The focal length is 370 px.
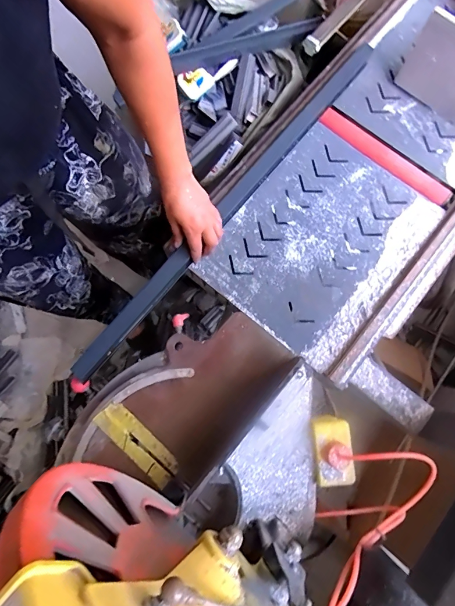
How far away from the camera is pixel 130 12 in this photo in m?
0.36

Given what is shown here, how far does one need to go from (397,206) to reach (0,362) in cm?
135.4

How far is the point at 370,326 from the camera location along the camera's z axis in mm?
653

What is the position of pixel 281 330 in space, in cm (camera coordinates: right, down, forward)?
(9.8, 5.0, 66.6)

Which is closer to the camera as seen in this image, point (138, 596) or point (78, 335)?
point (138, 596)

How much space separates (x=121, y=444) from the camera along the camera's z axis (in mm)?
620

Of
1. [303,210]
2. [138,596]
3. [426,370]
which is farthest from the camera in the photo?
[426,370]

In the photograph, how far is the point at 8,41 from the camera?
0.25m

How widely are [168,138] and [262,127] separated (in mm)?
397

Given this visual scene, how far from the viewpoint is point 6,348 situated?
1.35m

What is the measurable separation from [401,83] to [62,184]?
2.309 ft

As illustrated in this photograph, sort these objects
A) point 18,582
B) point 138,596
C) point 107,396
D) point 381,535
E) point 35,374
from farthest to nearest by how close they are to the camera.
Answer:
point 35,374 > point 107,396 > point 381,535 > point 138,596 > point 18,582

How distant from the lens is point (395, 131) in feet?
2.50

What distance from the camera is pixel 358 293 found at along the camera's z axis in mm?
679

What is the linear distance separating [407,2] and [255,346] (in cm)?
83.9

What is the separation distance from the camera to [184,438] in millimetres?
621

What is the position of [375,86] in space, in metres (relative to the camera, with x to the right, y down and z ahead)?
(0.308, -0.449, 0.772)

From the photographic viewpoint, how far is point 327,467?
1.959 feet

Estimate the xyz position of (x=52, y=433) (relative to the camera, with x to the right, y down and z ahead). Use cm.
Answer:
(-30.1, 22.5, 64.0)

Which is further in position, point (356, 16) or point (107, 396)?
point (356, 16)

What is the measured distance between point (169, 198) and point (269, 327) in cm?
27.9

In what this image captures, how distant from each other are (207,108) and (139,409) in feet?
2.15
